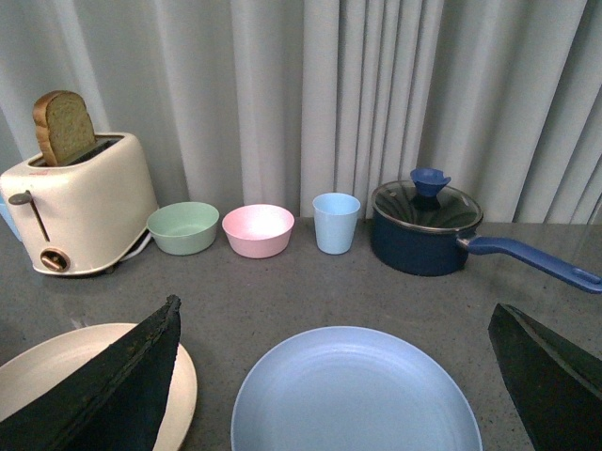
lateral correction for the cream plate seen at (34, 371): left
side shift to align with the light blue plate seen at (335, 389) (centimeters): right 2.7
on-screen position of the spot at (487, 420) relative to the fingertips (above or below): below
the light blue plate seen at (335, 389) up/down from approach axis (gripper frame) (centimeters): down 26.8
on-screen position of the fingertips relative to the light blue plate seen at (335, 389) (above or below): above
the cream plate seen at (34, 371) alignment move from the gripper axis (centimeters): left 28.7, then down 25.1
